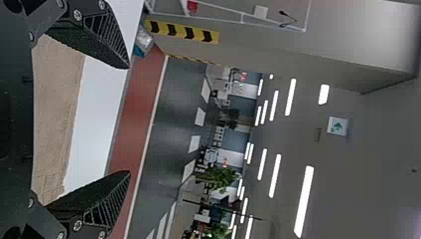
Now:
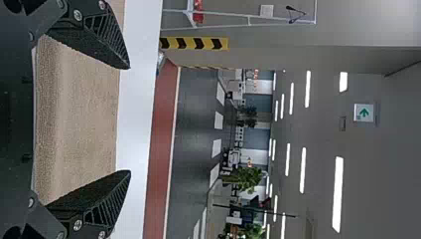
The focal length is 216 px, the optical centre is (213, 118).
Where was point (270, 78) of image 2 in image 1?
[256, 83]
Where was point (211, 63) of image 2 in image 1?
[200, 56]
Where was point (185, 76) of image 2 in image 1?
[171, 66]
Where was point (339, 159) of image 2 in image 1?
[309, 169]
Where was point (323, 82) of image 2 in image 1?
[305, 93]
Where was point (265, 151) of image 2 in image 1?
[242, 154]
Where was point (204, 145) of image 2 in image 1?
[181, 140]
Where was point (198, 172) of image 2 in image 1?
[171, 165]
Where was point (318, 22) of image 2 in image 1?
[307, 31]
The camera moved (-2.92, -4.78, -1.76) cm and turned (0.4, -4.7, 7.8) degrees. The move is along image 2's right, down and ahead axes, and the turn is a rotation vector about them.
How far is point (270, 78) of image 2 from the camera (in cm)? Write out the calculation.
In image 1: (256, 83)
Lens distortion: small
Corrected for the turn = (256, 83) rotated by (-0.4, 4.7, -7.8) degrees = (269, 77)
Parallax in x = 269 − 270 = -1 px, too small to triangulate
Depth by eye ≈ 1019.4 cm
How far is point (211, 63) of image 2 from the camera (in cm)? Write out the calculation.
In image 1: (200, 56)
Lens distortion: small
Corrected for the turn = (200, 56) rotated by (-0.4, 4.7, -7.8) degrees = (210, 59)
Parallax in y = 59 − 63 = -4 px, too small to triangulate
Depth by eye ≈ 279.4 cm
